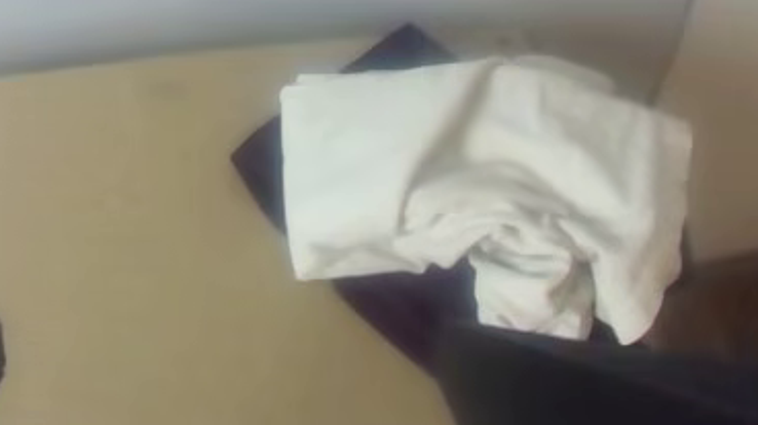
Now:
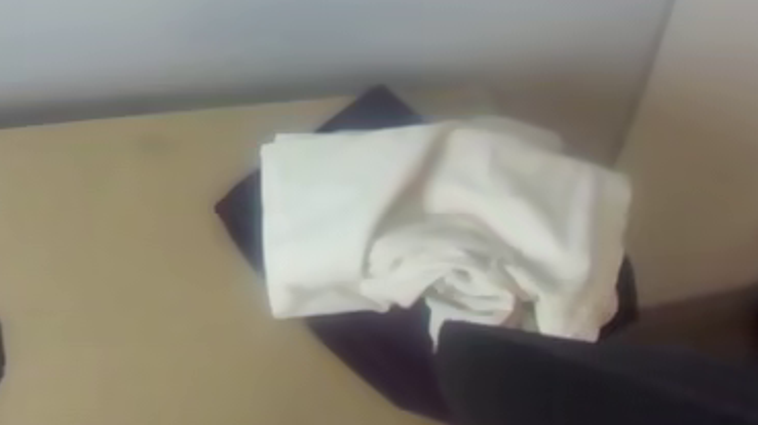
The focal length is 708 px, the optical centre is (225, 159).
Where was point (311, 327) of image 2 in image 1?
[338, 290]
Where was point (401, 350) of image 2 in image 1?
[440, 315]
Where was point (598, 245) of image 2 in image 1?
[661, 198]
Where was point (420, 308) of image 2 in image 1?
[462, 269]
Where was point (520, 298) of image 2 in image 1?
[577, 257]
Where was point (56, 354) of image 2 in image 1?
[55, 323]
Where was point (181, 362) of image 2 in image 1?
[194, 331]
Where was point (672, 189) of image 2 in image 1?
[707, 144]
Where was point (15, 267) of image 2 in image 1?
[10, 228]
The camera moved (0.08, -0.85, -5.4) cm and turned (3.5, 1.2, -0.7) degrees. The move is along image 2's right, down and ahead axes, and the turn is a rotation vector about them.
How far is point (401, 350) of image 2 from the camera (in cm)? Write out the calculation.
In image 1: (440, 315)
Lens distortion: too large to triangulate
Estimated depth ~ 44.7 cm
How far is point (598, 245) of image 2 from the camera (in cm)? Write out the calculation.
In image 1: (661, 198)
Lens distortion: too large to triangulate
Estimated depth ~ 38.6 cm
